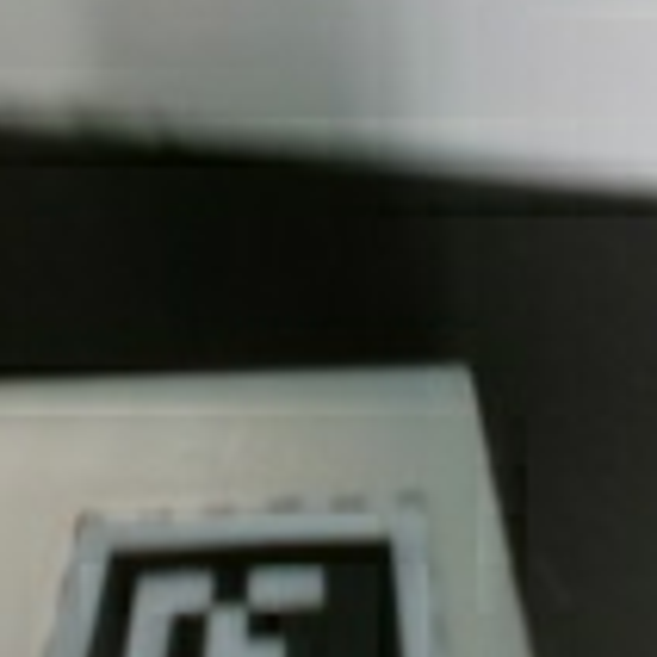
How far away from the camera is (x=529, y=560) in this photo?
0.100 m

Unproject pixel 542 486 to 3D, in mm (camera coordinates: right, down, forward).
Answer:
(21, 9, 98)

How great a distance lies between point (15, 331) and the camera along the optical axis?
95 mm

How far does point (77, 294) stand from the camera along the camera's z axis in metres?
0.094

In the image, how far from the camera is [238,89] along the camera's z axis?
8.9 centimetres

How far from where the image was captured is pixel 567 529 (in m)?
0.099

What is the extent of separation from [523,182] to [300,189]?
0.021 m

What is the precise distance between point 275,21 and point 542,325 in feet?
0.099

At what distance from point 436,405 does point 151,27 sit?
32mm

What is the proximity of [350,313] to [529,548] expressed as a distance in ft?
0.077

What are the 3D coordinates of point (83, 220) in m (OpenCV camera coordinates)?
(-0.023, -0.006, 0.093)

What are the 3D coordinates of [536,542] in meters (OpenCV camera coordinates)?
(0.021, 0.012, 0.099)

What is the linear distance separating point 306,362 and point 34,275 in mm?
27

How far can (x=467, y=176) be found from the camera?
91mm

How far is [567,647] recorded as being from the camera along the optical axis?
0.102 m

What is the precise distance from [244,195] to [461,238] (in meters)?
0.021

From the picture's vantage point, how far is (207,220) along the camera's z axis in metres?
0.092

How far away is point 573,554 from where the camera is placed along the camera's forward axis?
0.100 meters
